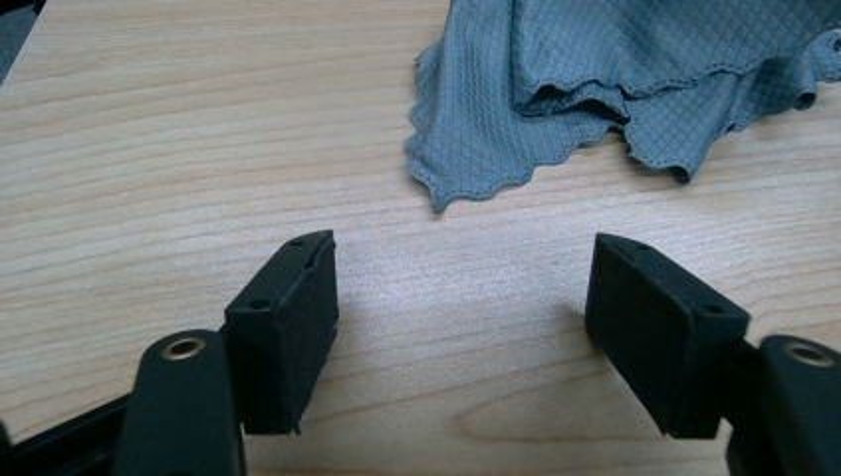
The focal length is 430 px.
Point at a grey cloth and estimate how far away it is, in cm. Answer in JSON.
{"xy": [596, 90], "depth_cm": 13.5}
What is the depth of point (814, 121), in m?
0.137
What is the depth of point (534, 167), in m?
0.129
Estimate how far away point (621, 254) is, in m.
0.079
